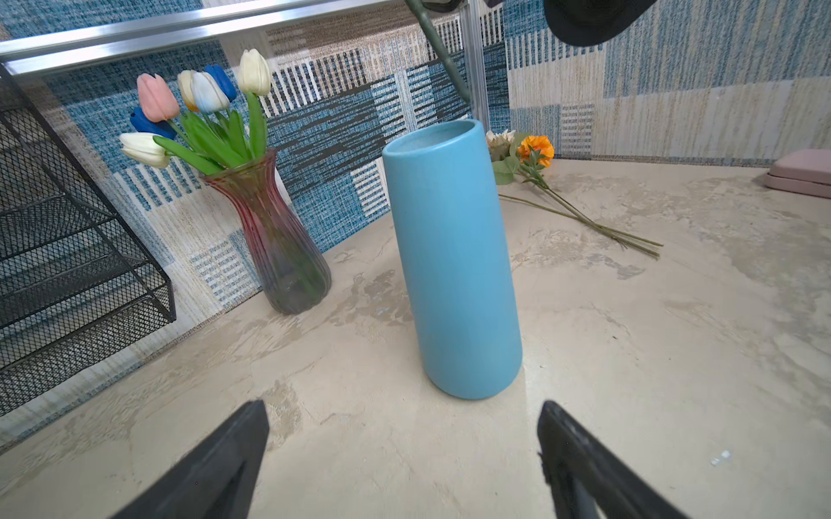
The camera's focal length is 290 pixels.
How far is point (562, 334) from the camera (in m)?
0.30
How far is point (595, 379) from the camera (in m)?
0.26
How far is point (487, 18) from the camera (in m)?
0.69
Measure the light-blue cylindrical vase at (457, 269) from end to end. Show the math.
Real size ≈ 22.0 cm
Endpoints: (430, 126), (482, 397)
Apparent size = √((482 − 430)² + (397 − 126)²) = 276 px
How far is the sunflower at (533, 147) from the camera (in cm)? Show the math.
Real size ≈ 7.5 cm
Endpoints: (521, 143), (554, 154)
Apparent size = √((554 − 521)² + (154 − 143)²) = 35 px
Depth = focal length × real size ÷ apparent size = 290 × 7.5 ÷ 35 = 62.1 cm
